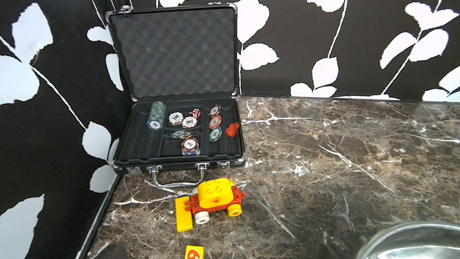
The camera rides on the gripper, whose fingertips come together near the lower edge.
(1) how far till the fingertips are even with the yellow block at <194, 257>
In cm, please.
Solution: roughly 14.3 cm
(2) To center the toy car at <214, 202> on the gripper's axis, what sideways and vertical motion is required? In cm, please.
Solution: 1.3 cm to the left; 16.8 cm down
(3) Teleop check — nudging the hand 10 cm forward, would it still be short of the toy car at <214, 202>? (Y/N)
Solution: Y
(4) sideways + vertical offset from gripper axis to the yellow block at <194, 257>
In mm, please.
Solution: 44 mm to the left; 216 mm down
